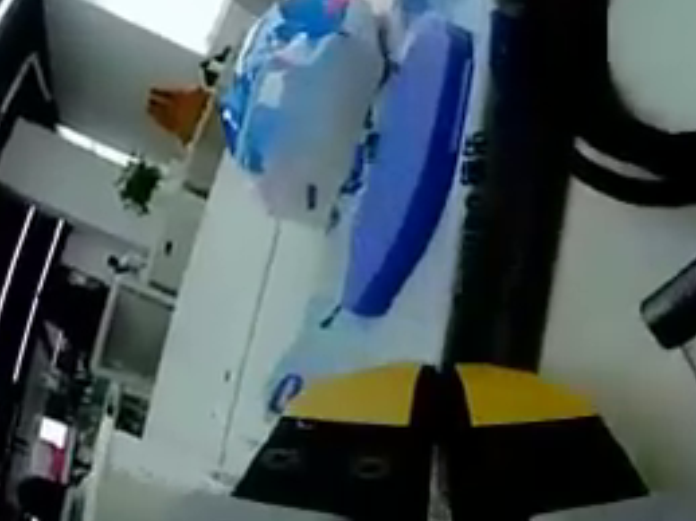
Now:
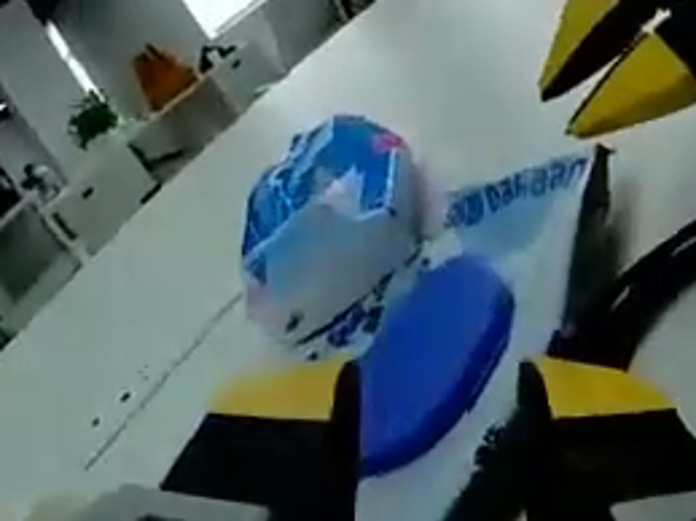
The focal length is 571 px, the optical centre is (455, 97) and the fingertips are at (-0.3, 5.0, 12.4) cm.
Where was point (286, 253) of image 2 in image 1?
[273, 134]
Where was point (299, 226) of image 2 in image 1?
[270, 98]
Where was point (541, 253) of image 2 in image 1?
out of view
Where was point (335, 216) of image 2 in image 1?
[295, 69]
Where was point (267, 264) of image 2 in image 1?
[259, 153]
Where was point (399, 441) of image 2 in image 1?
[389, 252]
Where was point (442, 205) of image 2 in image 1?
[395, 13]
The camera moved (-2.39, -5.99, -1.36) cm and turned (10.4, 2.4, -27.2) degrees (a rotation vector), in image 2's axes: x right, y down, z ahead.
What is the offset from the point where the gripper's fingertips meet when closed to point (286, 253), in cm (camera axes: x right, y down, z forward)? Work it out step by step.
In image 1: (273, 134)
Lens distortion: too large to triangulate
Depth ≈ 26.8 cm
Right of the camera ≈ -8.4 cm
Down from the camera ≈ 7.8 cm
Offset = (right, down, depth) - fingertips = (-8.4, 7.8, 26.8) - (-0.3, 5.0, 12.4) = (-8.1, 2.8, 14.4) cm
Between the fingers? no
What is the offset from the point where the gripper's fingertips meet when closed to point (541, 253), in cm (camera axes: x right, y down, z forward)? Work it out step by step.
In image 1: out of view, so can't triangulate
Depth ≈ 21.3 cm
Right of the camera ≈ 3.3 cm
Down from the camera ≈ 6.1 cm
Offset = (right, down, depth) - fingertips = (3.3, 6.1, 21.3) - (-0.3, 5.0, 12.4) = (3.6, 1.1, 8.9) cm
Between the fingers? no
